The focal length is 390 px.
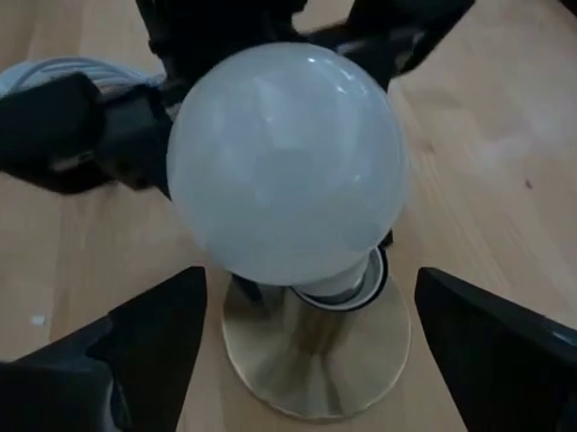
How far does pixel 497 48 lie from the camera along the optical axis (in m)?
0.363

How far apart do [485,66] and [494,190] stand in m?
0.140

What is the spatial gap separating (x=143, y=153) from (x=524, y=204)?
24.5 cm

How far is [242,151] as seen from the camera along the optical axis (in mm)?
81

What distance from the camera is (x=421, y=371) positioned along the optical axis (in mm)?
200

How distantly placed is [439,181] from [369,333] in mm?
123

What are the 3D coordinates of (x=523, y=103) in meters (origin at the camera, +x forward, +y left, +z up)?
(0.323, -0.190, 0.091)

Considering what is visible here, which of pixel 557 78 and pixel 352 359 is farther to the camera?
pixel 557 78

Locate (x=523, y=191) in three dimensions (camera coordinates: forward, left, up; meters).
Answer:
(0.273, -0.160, 0.017)

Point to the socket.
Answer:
(369, 289)

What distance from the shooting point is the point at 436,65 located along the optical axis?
0.347 metres

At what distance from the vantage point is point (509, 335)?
7.1 centimetres

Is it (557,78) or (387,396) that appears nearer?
(387,396)

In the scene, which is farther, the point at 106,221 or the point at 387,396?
the point at 106,221

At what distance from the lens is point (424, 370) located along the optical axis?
200mm

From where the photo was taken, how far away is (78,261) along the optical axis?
0.226 m

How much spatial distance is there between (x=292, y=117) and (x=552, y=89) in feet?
1.143

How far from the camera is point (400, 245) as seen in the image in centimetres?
24.4
